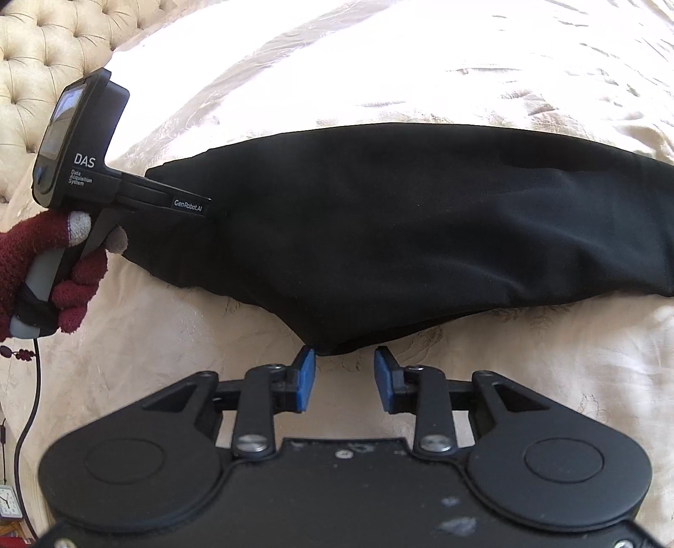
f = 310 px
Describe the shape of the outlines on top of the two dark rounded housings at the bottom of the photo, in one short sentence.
The outlines are oval.
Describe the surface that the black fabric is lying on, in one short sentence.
It is lying on a pale, shiny, cream-coloured cover that looks like bedding.
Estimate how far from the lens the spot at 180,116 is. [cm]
38.1
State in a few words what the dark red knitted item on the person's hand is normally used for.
Keeping the hand warm.
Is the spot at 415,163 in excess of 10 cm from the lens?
Yes.
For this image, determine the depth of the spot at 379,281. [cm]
16.3
